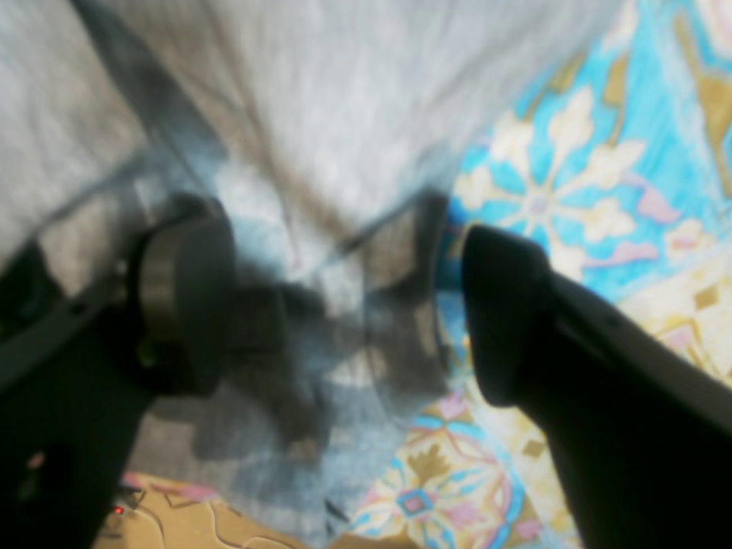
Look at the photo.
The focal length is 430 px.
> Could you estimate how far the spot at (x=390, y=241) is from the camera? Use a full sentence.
Relative to the camera, the spot at (x=390, y=241) sits at a depth of 108 millimeters.
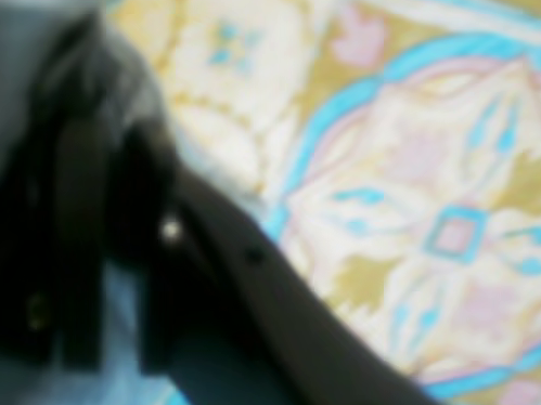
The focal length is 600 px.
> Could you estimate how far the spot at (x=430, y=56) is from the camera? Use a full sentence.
Relative to the camera, the spot at (x=430, y=56) sits at a depth of 134 millimeters.
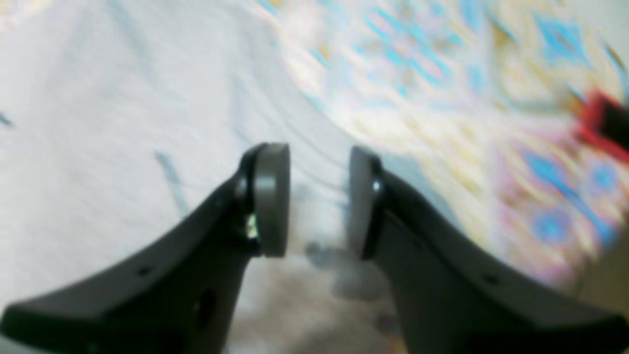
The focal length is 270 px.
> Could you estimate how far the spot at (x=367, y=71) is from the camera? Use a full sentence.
Relative to the camera, the spot at (x=367, y=71) sits at a depth of 189 millimeters.
